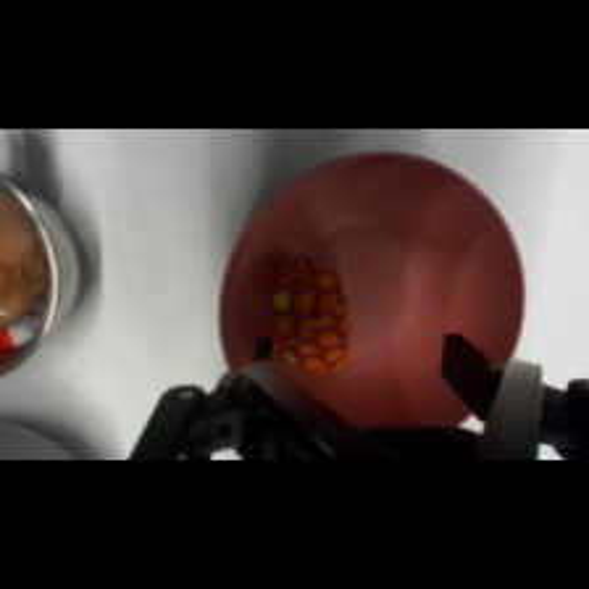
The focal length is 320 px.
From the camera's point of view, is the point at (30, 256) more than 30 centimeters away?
No.
